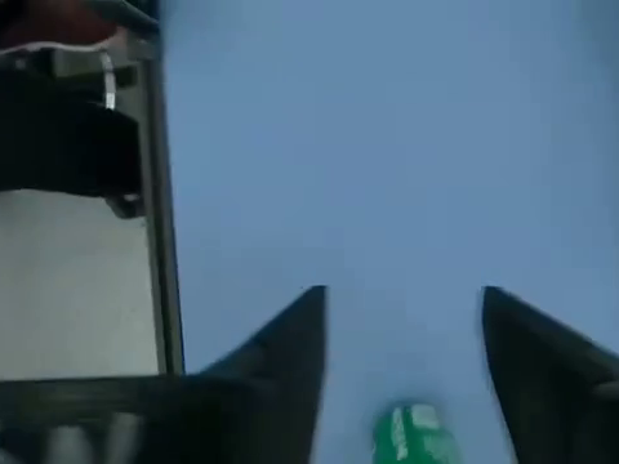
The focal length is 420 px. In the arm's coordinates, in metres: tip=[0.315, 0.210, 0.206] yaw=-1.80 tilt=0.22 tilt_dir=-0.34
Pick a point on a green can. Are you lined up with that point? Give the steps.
Green can: pixel (413, 436)
Going straight down, the gripper lands at: (378, 226)
Error right in the image ≈ 0.021 m
Error up in the image ≈ -0.129 m
Image right, in the arm's axes = (cos(yaw), sin(yaw)) = (cos(-1.80), sin(-1.80)) = (-0.227, -0.974)
Image up, in the arm's axes = (-sin(yaw), cos(yaw)) = (0.974, -0.227)
Move = error right × image right + error up × image up = 0.021 × (-0.227, -0.974) + (-0.129) × (0.974, -0.227) = (-0.130, 0.009) m
New position = tip + move = (0.315, 0.210) + (-0.130, 0.009) = (0.185, 0.219) m
Length of the move = √((-0.130)² + 0.009²) = 0.130 m
Lined up (within 0.02 m)? 0.130 ≥ 0.02, so no
